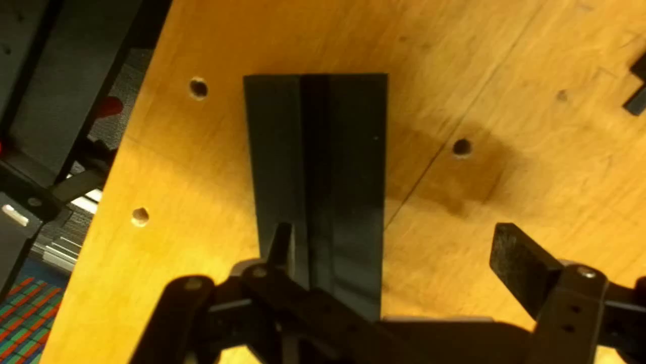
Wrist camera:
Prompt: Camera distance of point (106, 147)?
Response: About 365 mm.

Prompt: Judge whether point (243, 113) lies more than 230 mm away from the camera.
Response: No.

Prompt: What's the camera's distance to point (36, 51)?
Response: About 257 mm.

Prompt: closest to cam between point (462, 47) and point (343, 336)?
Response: Point (343, 336).

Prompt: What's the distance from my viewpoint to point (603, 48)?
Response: About 163 mm.

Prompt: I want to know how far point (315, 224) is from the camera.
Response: About 183 mm.

